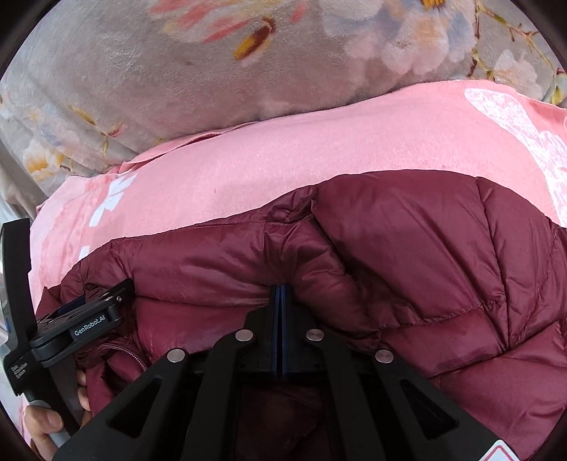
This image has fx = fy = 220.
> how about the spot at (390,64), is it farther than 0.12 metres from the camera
yes
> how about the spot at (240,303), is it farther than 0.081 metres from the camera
yes
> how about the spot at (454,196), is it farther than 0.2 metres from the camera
no
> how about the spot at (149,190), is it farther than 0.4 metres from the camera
no
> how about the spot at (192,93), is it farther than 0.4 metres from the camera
no
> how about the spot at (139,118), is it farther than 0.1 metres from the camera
yes
